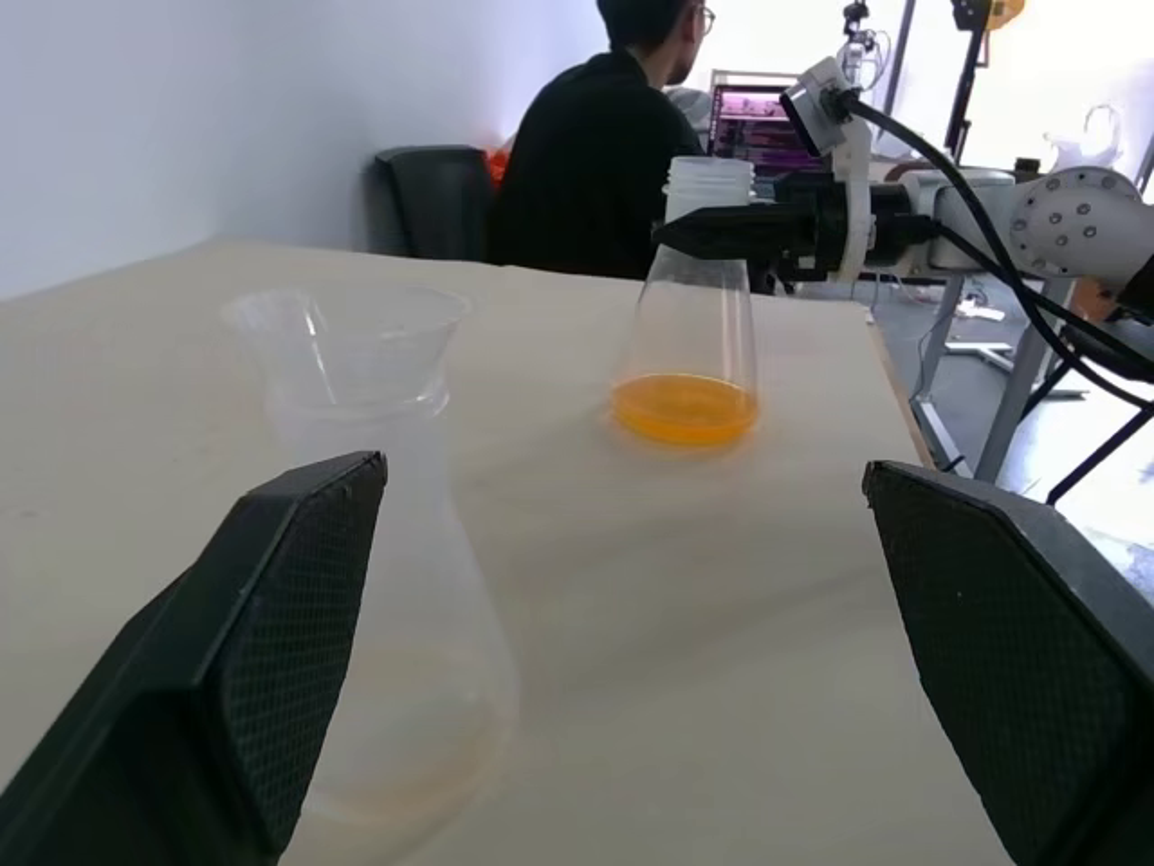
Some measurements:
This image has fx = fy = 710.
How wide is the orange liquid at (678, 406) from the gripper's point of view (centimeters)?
Around 4.0 centimeters across.

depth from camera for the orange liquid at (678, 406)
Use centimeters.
The depth is 39.6 centimeters.

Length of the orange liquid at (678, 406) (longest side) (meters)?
It's about 0.083 meters long.

